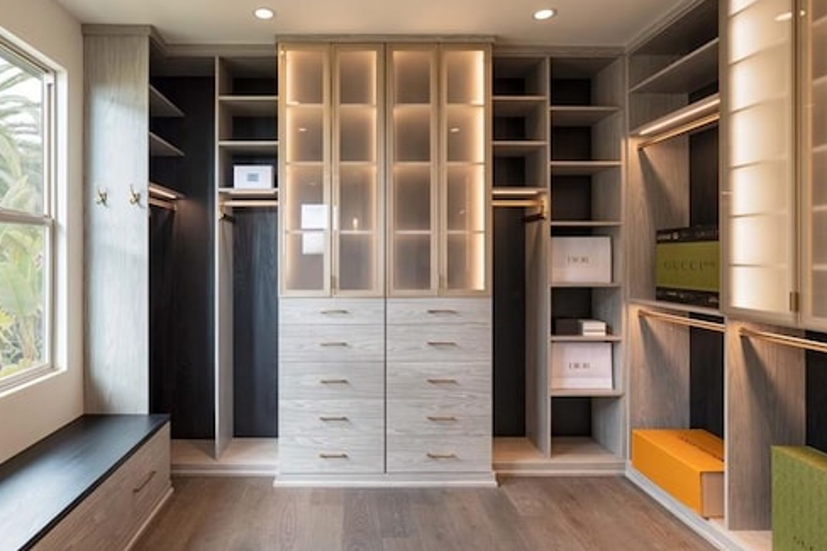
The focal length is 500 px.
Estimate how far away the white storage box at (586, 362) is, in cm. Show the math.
Opposite edges: (551, 366), (612, 366)
Physical size ≈ 37.6 cm
Apparent size = 612 - 551 = 61 px
Depth = focal length · physical size / apparent size = 500 · 37.6 / 61 = 308.2 cm
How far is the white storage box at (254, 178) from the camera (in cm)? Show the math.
Opposite edges: (233, 177), (274, 177)
Physical size ≈ 25.4 cm
Apparent size = 274 - 233 = 41 px
Depth = focal length · physical size / apparent size = 500 · 25.4 / 41 = 309.8 cm
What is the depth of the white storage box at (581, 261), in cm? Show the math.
Opposite edges: (551, 261), (612, 261)
Physical size ≈ 37.7 cm
Apparent size = 612 - 551 = 61 px
Depth = focal length · physical size / apparent size = 500 · 37.7 / 61 = 309.0 cm
